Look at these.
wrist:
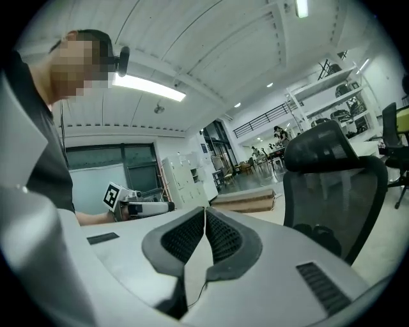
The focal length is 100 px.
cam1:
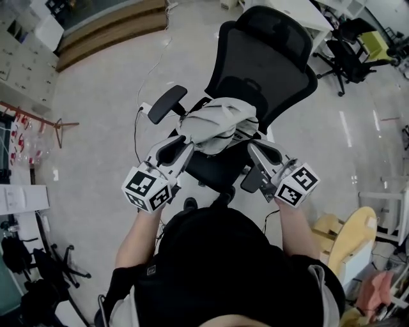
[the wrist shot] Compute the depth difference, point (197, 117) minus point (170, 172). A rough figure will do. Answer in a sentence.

The gap is 0.6 metres.

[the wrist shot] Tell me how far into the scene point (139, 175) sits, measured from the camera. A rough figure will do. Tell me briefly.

Maybe 2.5 metres.

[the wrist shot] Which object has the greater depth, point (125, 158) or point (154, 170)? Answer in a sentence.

Point (154, 170) is farther.

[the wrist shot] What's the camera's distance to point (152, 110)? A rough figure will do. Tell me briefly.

Around 2.1 metres.

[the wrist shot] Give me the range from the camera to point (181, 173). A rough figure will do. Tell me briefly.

Around 2.6 metres.

